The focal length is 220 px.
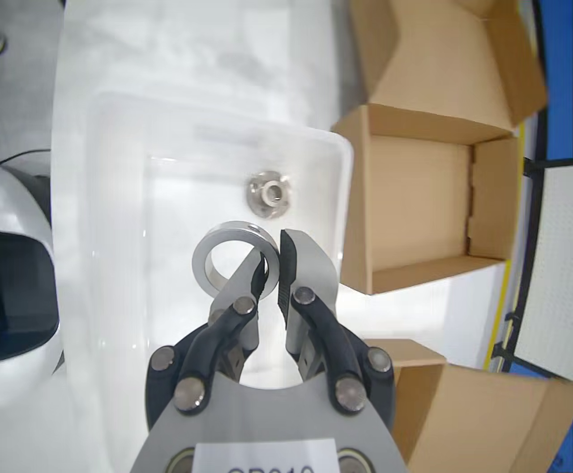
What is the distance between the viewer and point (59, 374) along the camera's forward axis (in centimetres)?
21.8

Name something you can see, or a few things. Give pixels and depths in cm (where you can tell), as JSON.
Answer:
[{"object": "metal ring", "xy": [203, 263]}, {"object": "clear bin", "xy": [112, 180]}, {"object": "flanged hub", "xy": [269, 195], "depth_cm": 26.4}]

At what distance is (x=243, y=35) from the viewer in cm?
23.6

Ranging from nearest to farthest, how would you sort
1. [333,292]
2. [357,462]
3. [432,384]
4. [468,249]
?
[357,462]
[333,292]
[432,384]
[468,249]

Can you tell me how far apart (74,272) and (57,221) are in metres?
0.054

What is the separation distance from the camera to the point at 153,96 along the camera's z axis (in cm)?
21.7

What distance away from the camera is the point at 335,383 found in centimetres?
5.7

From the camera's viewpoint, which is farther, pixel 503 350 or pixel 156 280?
pixel 503 350

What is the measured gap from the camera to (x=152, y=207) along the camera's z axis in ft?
0.763

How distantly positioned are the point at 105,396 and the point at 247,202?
27.9 centimetres

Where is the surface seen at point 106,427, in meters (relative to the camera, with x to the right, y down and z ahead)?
(-0.207, 0.229, 0.239)

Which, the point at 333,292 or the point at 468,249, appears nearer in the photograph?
the point at 333,292

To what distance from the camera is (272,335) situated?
0.974ft

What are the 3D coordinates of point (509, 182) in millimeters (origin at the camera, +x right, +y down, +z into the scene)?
(389, -90, 327)

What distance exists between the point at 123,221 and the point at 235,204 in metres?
0.120

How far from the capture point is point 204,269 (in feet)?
0.373

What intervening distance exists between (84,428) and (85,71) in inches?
15.64

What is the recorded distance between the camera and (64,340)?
0.218 m
